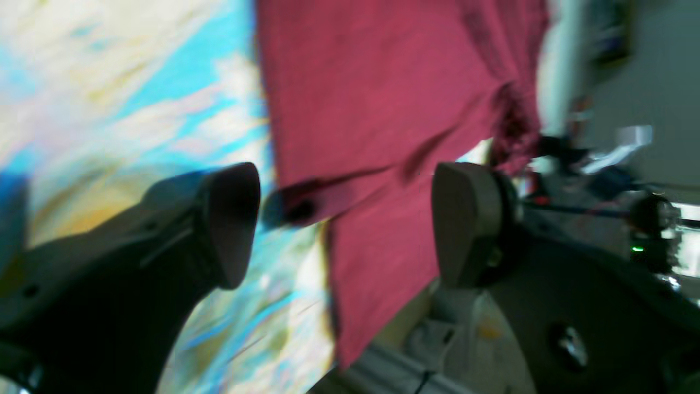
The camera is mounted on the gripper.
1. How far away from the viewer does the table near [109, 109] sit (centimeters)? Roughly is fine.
About 9 cm.
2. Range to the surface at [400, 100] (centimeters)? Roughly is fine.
It's about 20 cm away.
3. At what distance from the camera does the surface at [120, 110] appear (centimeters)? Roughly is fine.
9 cm from the camera.
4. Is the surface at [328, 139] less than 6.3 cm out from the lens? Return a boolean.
false
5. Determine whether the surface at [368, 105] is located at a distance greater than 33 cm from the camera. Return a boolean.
false
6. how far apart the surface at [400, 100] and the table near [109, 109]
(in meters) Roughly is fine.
About 0.16 m.
